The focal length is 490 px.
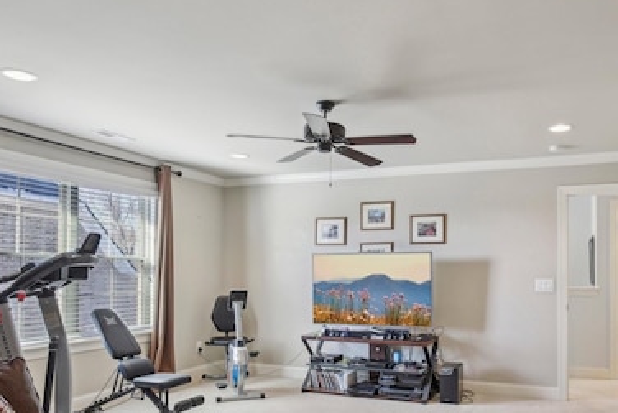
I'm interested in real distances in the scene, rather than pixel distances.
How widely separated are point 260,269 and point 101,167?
6.83 ft

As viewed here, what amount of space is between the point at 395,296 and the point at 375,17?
3196mm

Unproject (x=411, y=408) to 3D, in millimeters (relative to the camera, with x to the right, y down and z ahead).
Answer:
(938, 1844, 4229)

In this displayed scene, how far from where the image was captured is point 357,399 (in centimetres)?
465

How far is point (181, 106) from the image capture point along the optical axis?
363 cm

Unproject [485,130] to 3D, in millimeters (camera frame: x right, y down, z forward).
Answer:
(1429, -608, 3834)

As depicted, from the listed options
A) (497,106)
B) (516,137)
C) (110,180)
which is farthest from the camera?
(110,180)

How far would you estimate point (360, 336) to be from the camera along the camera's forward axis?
196 inches

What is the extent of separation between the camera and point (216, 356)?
602 centimetres

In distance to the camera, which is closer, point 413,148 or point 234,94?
point 234,94

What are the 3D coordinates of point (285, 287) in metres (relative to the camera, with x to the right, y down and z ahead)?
(-0.26, 0.98, 5.93)

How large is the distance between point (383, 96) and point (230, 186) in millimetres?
3571

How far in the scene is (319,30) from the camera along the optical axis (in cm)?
240

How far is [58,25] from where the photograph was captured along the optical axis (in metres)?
2.54

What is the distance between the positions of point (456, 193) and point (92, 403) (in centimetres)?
397

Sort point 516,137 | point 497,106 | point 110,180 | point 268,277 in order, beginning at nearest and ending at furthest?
point 497,106 < point 516,137 < point 110,180 < point 268,277

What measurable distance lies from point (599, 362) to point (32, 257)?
5814mm

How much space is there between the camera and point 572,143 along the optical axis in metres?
4.08

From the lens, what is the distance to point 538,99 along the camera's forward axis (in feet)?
10.1

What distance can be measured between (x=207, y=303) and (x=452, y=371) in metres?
3.10

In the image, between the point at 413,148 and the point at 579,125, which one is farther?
the point at 413,148

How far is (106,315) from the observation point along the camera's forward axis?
4278mm
